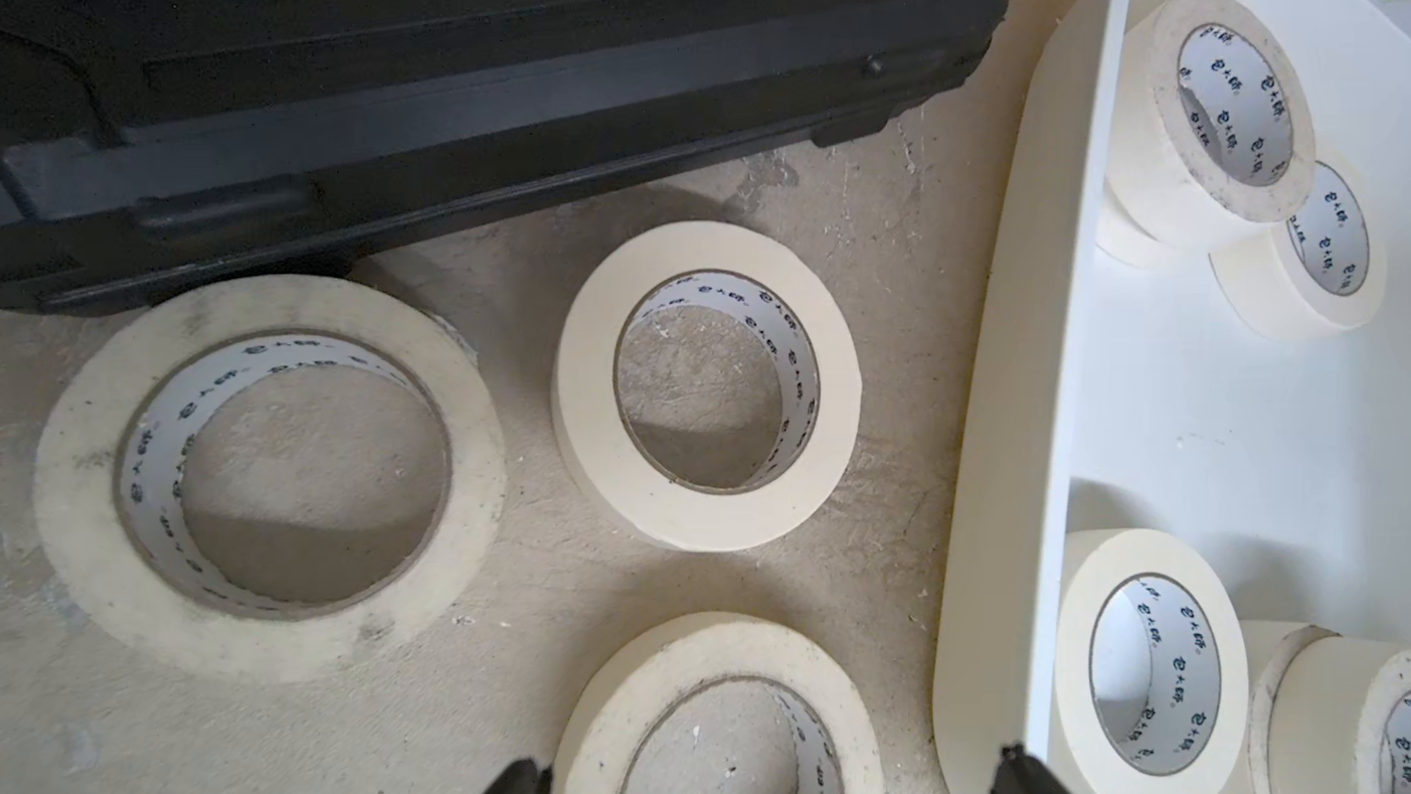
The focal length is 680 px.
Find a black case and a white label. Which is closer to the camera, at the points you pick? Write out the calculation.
Black case: at (197, 51), depth: about 16.9 cm
White label: at (1229, 93), depth: about 36.6 cm
Depths: 16.9 < 36.6
Answer: black case
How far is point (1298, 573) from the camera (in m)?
0.401
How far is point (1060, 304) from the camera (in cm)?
25.0
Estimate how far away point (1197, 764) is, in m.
0.300
